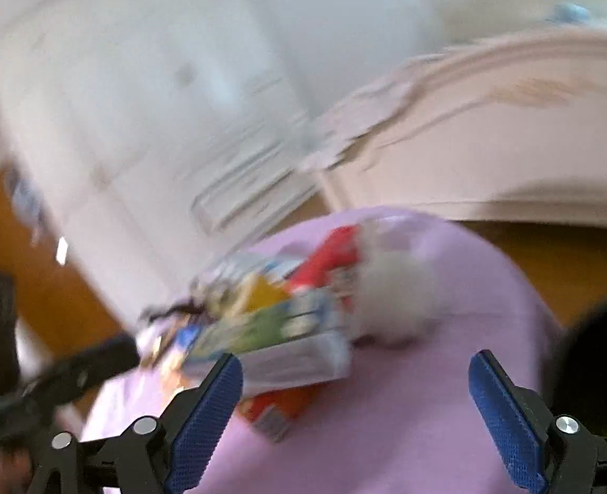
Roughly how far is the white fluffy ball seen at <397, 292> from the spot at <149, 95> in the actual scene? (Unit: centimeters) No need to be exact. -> I get 238cm.
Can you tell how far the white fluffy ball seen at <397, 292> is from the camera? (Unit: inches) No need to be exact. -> Approximately 9in.
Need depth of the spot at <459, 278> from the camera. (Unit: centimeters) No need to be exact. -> Maybe 25cm.
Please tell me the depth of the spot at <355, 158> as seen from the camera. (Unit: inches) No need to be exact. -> It's about 49in away.
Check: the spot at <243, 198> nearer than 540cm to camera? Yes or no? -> Yes.
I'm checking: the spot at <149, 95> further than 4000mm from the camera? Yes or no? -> No.
